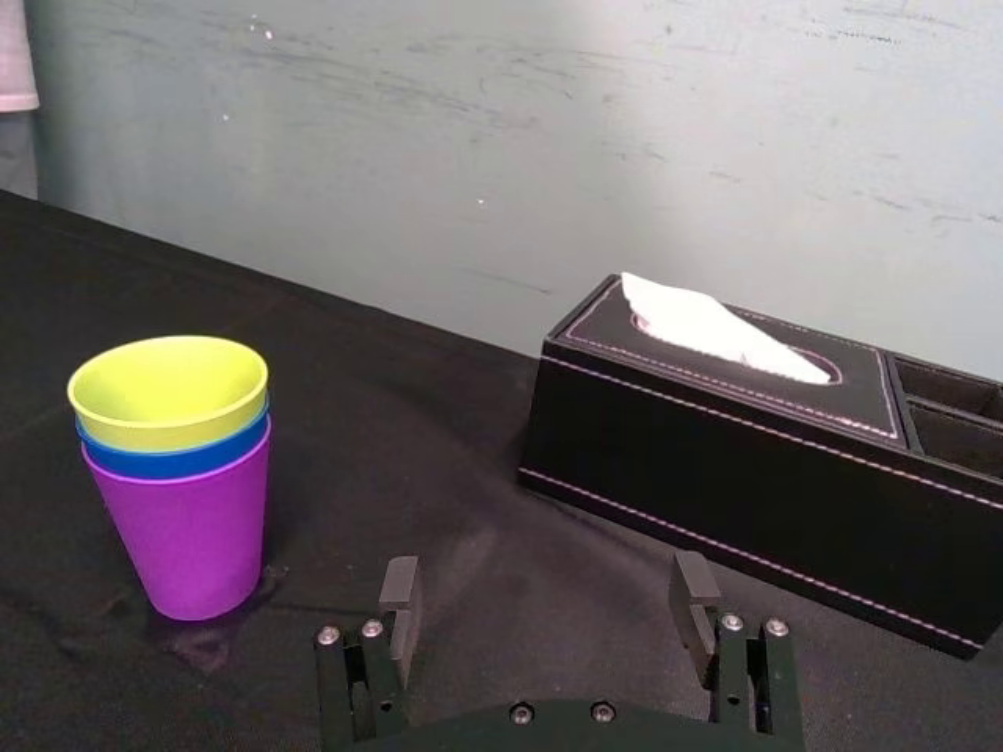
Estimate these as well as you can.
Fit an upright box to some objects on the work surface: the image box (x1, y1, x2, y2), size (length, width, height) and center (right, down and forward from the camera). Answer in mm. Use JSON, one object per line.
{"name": "purple plastic cup", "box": [81, 420, 271, 620], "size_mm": [57, 18, 79], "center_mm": [-115, 67, 234]}

